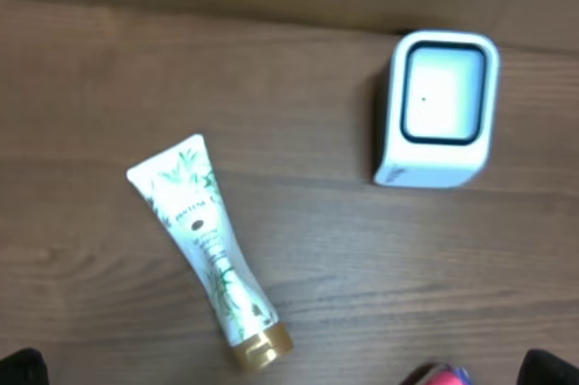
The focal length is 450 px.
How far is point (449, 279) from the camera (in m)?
0.43
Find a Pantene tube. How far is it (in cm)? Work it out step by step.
Location: (172, 179)
Edge pixels: (162, 153), (273, 360)
Size in the image = √((273 − 162)² + (360 − 153)²) = 235 px
Actual size ≈ 20.9 cm
Depth = focal length × actual size ÷ size in the image = 450 × 20.9 ÷ 235 = 40.0 cm
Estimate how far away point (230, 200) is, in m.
0.43
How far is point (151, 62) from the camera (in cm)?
45.0
